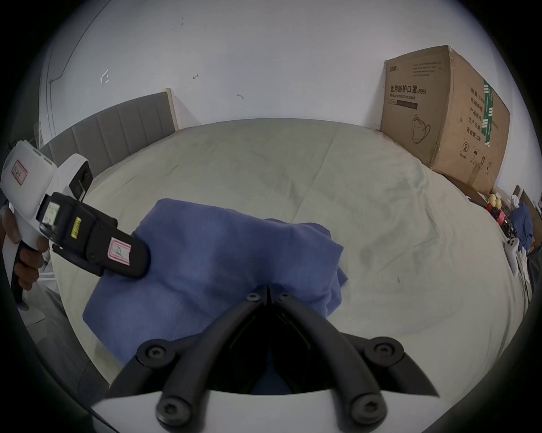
* **the spot at pixel [171, 181] vs the spot at pixel [243, 315] closest:** The spot at pixel [243, 315]
* **depth reading for the spot at pixel [193, 192]:** 25.9 cm
* **depth diff the spot at pixel [207, 90] - the spot at pixel [227, 155]:** 46.9 cm
* **farther from camera (the spot at pixel [195, 134] vs the spot at pixel [238, 186]):** The spot at pixel [195, 134]
* **range the spot at pixel [207, 90] to the spot at pixel [193, 192]:** 109.5 cm
